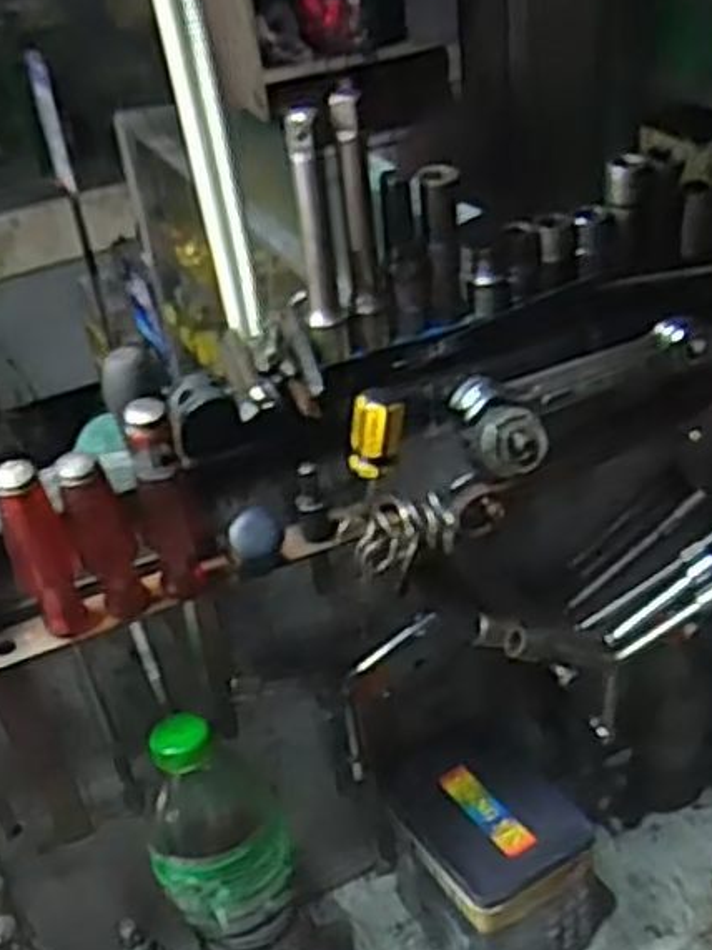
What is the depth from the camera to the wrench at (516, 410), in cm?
60.9
